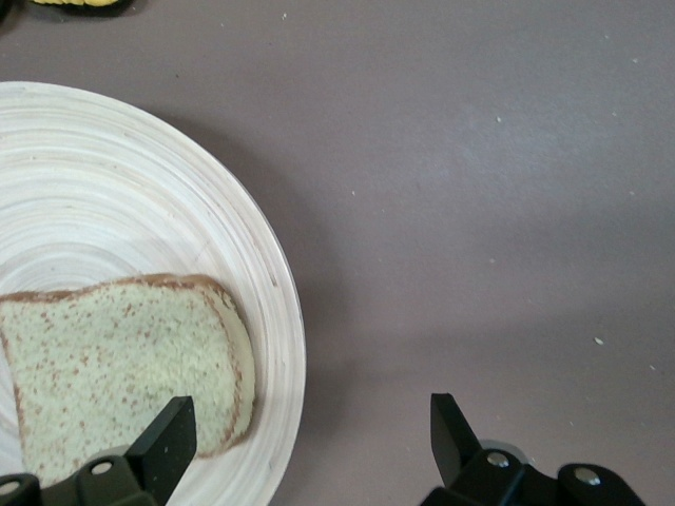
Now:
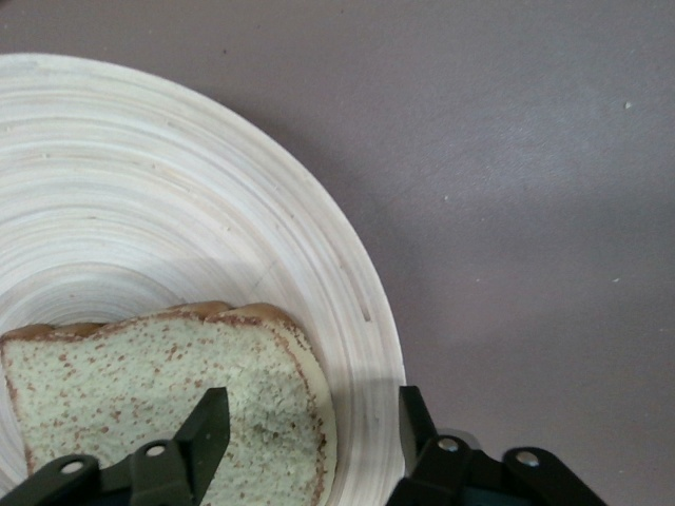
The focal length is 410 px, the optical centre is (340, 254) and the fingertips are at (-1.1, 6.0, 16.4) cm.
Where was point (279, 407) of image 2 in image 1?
[207, 351]
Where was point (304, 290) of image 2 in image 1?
[230, 263]
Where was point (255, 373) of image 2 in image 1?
[189, 326]
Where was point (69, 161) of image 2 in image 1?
[50, 162]
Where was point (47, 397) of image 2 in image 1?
[31, 346]
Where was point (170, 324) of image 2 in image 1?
[126, 288]
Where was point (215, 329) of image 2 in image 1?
[160, 292]
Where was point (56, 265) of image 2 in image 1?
[40, 244]
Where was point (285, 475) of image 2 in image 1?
[211, 404]
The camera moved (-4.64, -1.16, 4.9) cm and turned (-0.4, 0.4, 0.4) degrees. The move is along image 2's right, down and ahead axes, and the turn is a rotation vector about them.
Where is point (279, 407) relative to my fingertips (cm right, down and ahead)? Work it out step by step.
In image 1: (207, 351)
Lens distortion: small
With the camera's turn undone = (207, 351) rotated by (0.4, -0.4, -0.4) degrees = (205, 349)
Disparity in x = 205 − 279 = -74 px
Pixels from centre = 205 − 340 = -135 px
Depth = (focal length × move right − pixels from centre × move ahead) / disparity = (410 × (-4.64) − (-135) × 4.9) / (-74) = (-1902.4 − (-661.5)) / (-74) = -1240.9 / (-74) = 16.8 cm
Right of the camera = (x − centre x) × depth / focal length = (279 − 340) × 16.8 / 410 = -2.5 cm
Down from the camera = (y − centre y) × depth / focal length = (407 − 254) × 16.8 / 410 = 6.3 cm
From the fingertips = (right, down, depth) − fingertips = (-2.5, 6.3, 16.8) − (-1.1, 6.0, 16.4) = (-1.4, 0.3, 0.4) cm
Would the fingertips close on that exact spot? yes
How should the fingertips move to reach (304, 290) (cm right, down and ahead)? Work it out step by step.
In image 1: (230, 263)
Lens distortion: small
With the camera's turn undone = (230, 263) rotated by (0.4, -0.4, -0.4) degrees = (227, 261)
Disparity in x = 227 − 304 = -77 px
Pixels from centre = 227 − 340 = -113 px
Depth = (focal length × move right − pixels from centre × move ahead) / disparity = (410 × (-4.64) − (-113) × 4.9) / (-77) = (-1902.4 − (-553.7)) / (-77) = -1348.7 / (-77) = 17.5 cm
Right of the camera = (x − centre x) × depth / focal length = (304 − 340) × 17.5 / 410 = -1.5 cm
Down from the camera = (y − centre y) × depth / focal length = (290 − 254) × 17.5 / 410 = 1.5 cm
From the fingertips = (right, down, depth) − fingertips = (-1.5, 1.5, 17.5) − (-1.1, 6.0, 16.4) = (-0.4, -4.5, 1.1) cm
Would the fingertips close on that exact spot? no
